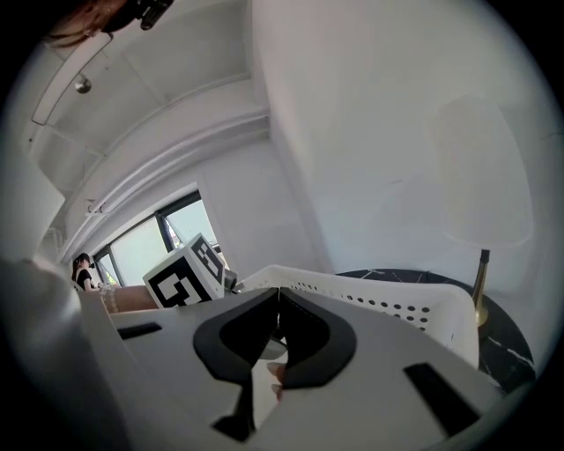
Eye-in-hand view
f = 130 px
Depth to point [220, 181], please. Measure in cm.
It's 146.6 cm away.
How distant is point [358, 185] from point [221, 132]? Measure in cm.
That's roughly 135.1 cm.
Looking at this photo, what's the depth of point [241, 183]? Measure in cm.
Roughly 149.7 cm from the viewpoint.
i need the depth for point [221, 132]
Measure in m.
About 1.122 m from the camera.
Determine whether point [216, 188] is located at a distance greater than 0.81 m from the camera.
Yes
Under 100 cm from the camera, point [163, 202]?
No
